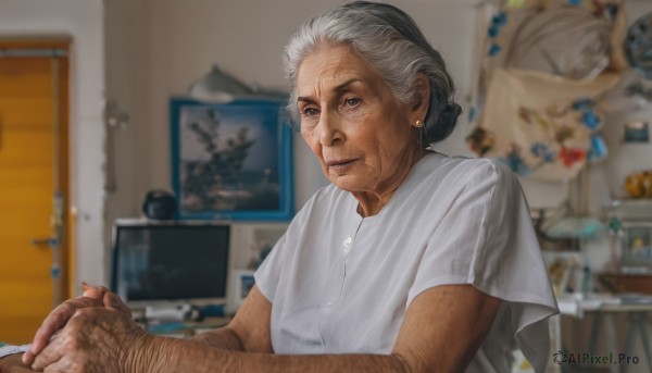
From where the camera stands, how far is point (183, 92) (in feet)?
18.4

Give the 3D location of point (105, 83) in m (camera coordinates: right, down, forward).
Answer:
(-1.29, -0.60, 4.71)

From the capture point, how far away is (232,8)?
5.66 metres

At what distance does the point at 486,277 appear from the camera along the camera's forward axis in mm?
1220

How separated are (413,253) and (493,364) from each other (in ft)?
0.76

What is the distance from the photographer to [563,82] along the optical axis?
18.1 feet

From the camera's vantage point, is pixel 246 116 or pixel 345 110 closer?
pixel 345 110

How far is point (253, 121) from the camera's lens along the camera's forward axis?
5.66 m

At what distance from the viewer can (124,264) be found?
3.48m

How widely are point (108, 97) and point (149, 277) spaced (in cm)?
162

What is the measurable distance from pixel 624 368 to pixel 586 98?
186 centimetres

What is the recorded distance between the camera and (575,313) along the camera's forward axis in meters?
4.84

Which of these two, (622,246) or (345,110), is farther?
(622,246)

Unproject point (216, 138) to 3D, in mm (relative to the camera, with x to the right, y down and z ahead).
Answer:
(-762, -334, 5613)

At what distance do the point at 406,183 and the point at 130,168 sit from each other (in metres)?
4.11

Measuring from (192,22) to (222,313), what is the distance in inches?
103

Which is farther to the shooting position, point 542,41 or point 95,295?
point 542,41

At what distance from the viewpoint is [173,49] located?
18.4 feet

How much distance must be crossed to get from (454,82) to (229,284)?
2629mm

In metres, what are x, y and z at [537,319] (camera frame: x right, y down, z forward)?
(0.33, 0.21, 1.27)

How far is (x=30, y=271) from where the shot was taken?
5070 mm
